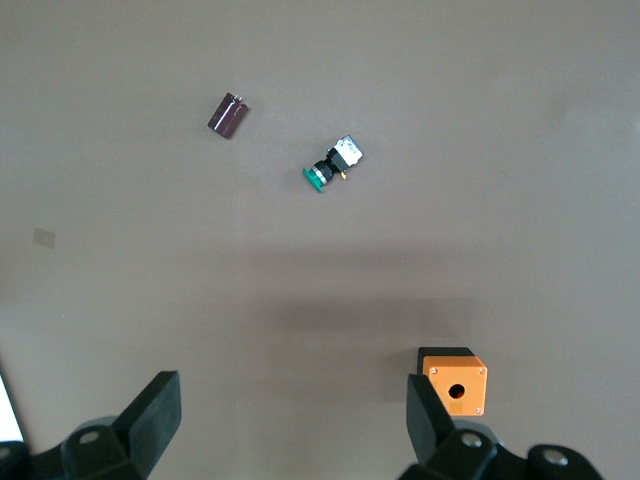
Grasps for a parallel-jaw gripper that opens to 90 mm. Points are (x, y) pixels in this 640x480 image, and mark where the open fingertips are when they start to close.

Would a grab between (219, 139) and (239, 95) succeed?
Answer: Yes

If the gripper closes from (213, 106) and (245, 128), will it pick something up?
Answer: Yes

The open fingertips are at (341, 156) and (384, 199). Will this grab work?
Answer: No

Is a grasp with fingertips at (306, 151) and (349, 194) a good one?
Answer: Yes

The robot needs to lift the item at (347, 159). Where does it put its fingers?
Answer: [[320, 148], [348, 183]]

